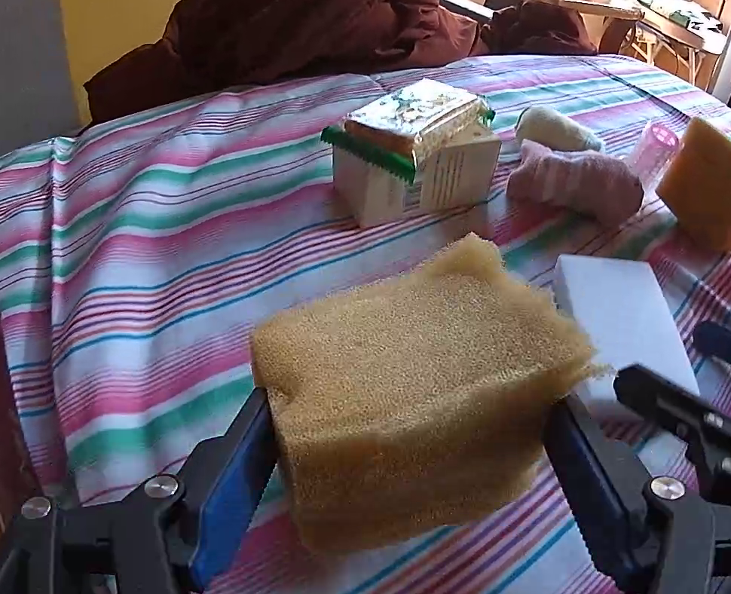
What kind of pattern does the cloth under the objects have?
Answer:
It has stripes in pink, green, blue and other colours on a white background.
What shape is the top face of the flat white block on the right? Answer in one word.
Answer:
Rectangular
Give me the range from the camera to the striped tablecloth at (x=136, y=232).
Answer:
25.1 centimeters
Which is the far one, the yellow sponge at (x=414, y=383) or the surface at (x=268, y=145)?
Answer:
The surface at (x=268, y=145)
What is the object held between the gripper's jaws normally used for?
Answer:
It looks like a sponge, which is normally used for washing and wiping things.
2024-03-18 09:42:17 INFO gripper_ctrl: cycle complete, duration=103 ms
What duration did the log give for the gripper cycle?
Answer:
103 ms
